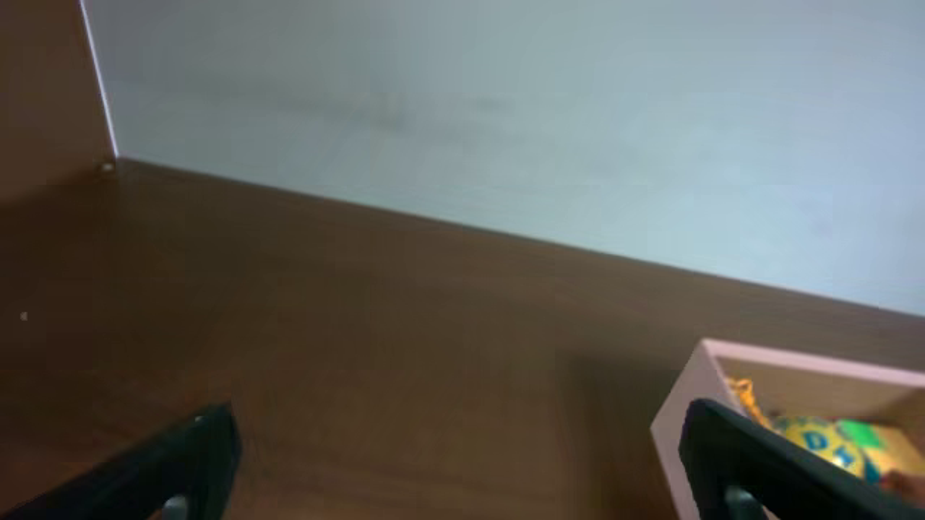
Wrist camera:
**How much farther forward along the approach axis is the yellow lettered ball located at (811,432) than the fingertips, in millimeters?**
179

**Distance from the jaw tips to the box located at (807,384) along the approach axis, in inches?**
8.4

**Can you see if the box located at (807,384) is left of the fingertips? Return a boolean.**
False

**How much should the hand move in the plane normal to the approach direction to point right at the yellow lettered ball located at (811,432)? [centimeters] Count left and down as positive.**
[-25.4, 18.9]

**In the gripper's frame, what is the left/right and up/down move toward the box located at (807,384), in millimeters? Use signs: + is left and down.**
[-267, 174]

